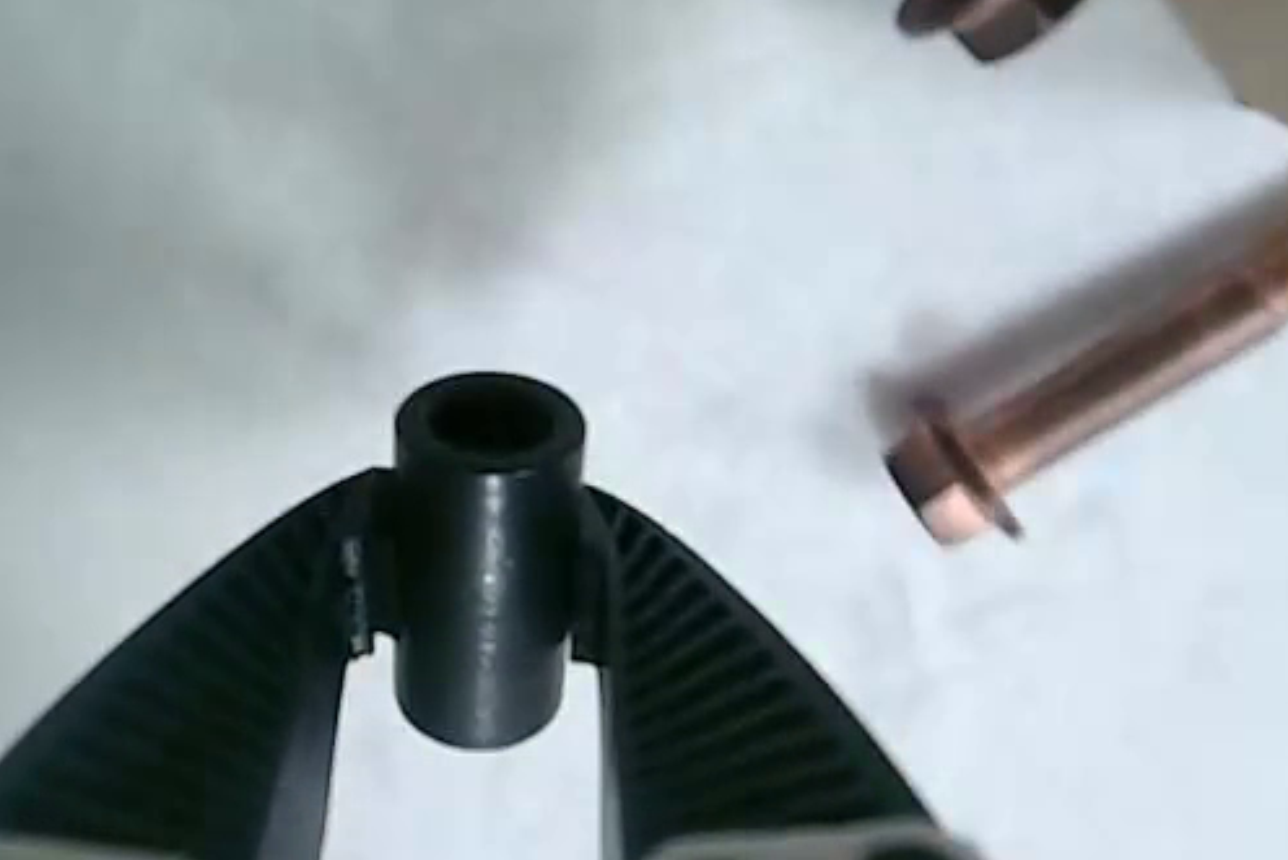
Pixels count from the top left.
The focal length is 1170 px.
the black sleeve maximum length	40 mm
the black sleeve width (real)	27 mm
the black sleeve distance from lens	116 mm
